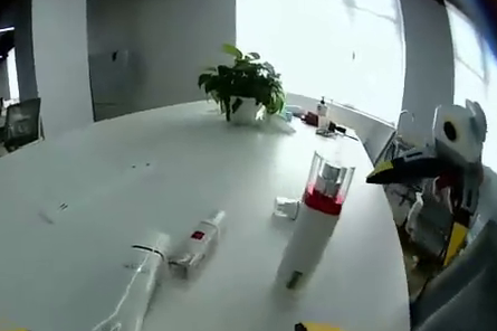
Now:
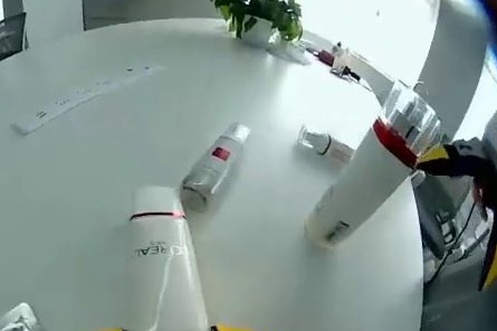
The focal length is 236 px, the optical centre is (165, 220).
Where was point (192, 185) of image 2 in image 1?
[177, 260]
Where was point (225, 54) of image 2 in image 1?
[215, 139]
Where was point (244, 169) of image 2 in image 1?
[222, 244]
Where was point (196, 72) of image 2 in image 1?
[188, 163]
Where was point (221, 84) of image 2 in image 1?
[209, 172]
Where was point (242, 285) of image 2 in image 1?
[218, 329]
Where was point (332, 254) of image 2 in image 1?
[295, 299]
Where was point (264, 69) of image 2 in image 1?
[252, 148]
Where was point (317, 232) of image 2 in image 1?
[281, 283]
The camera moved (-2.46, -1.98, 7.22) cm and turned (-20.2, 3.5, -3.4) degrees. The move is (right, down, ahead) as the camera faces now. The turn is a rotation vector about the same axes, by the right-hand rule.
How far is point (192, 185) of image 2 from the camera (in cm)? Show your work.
Same point in image 1: (177, 260)
Lens distortion: small
Corrected for the turn = (177, 260) rotated by (20.2, -3.5, 3.4) degrees = (163, 176)
Shift in x = 163 − 192 = -29 px
Pixels from centre = 163 − 165 = -2 px
Depth = (focal length × move right − pixels from centre × move ahead) / shift = (236 × (-2.46) − (-2) × 7.22) / (-29) = (-580.56 − (-14.44)) / (-29) = -566.12 / (-29) = 19.5 cm
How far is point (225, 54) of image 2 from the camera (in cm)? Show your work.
Same point in image 1: (215, 139)
Lens distortion: too large to triangulate
Estimated depth ≈ 51.5 cm
